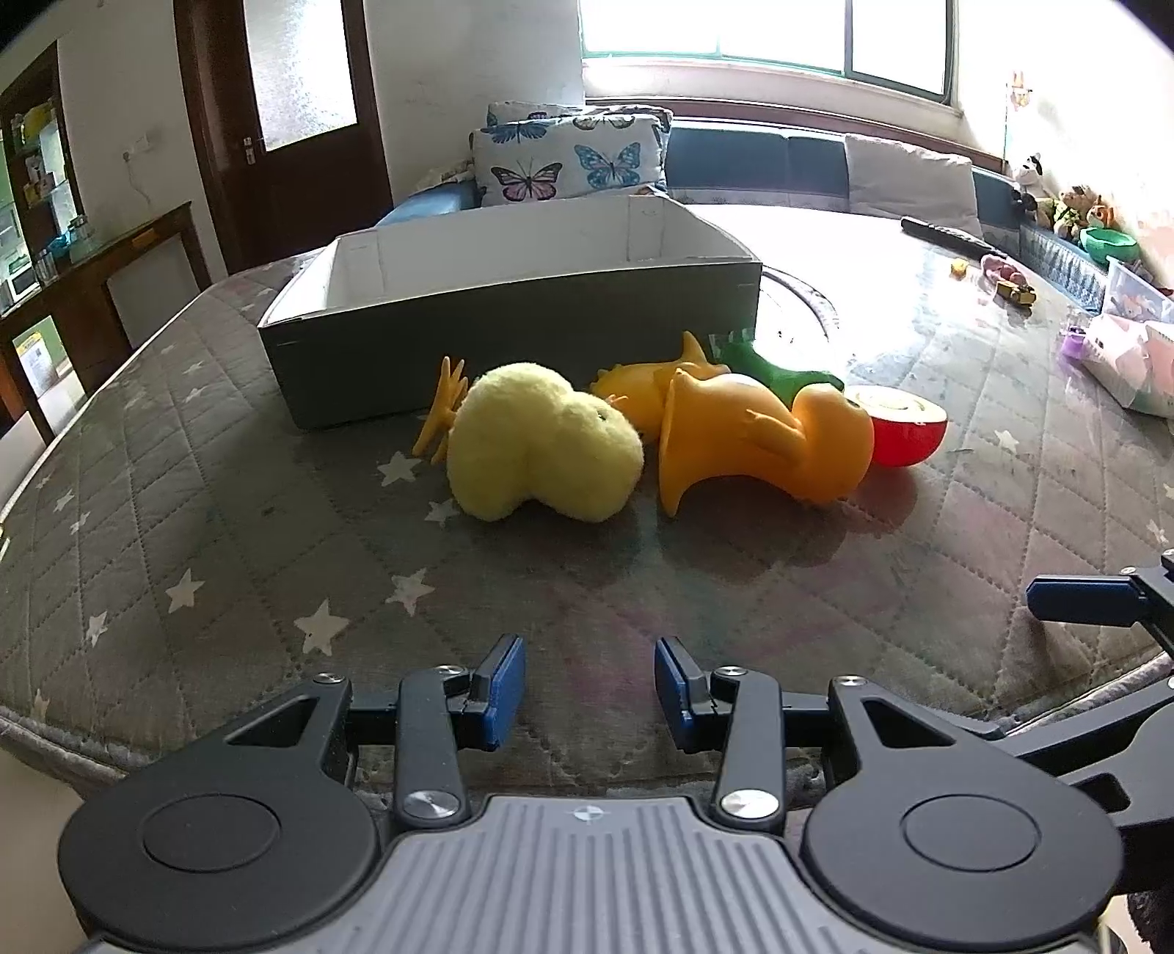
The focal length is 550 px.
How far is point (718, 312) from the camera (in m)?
0.284
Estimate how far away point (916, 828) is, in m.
0.050
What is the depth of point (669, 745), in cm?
15.9
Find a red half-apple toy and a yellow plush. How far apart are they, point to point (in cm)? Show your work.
Red half-apple toy: pixel (907, 422), depth ≈ 21.5 cm
Yellow plush: pixel (523, 435), depth ≈ 20.6 cm
Difference across the image ≈ 16.9 cm
Depth difference = 21.5 − 20.6 = 0.9 cm
Distance = √(difference across the image² + depth difference²) = √(16.9² + 0.9²) = 16.9 cm
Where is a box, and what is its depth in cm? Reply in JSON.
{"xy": [577, 286], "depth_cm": 25.8}
